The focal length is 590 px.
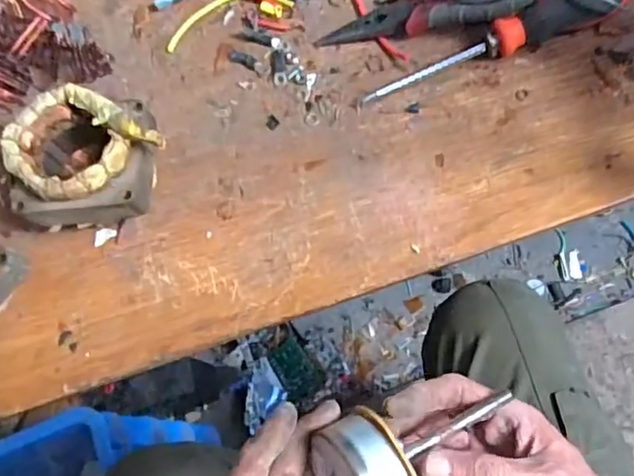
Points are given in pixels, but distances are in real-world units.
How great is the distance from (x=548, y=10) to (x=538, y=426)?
0.903ft

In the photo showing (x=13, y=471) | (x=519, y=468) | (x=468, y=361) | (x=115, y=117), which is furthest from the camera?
(x=13, y=471)

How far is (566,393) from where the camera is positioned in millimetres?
469

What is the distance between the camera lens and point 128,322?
385 millimetres

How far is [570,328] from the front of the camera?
99.3 centimetres

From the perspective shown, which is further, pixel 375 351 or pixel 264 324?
pixel 375 351

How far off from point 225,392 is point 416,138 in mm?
808

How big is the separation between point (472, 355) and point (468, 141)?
215 millimetres

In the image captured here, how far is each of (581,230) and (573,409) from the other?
69.3cm

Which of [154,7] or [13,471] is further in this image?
[13,471]

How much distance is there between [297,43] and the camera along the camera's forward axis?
43.0 cm

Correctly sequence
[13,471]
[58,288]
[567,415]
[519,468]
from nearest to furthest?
[519,468] → [58,288] → [567,415] → [13,471]

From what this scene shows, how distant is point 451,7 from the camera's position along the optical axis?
1.282ft

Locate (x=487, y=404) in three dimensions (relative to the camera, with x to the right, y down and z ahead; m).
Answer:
(0.093, 0.091, 0.305)

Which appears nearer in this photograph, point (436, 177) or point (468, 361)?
point (436, 177)

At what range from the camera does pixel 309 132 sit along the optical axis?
16.00 inches

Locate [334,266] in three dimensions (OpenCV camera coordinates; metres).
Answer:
(0.013, 0.019, 0.372)

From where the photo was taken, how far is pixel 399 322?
1068 mm

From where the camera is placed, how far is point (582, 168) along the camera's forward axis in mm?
365

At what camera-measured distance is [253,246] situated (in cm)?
38.6

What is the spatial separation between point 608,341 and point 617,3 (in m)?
0.756

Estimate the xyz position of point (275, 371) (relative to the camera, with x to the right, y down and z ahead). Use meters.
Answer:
(-0.067, 0.237, 1.054)

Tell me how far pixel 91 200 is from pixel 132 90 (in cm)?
10.6
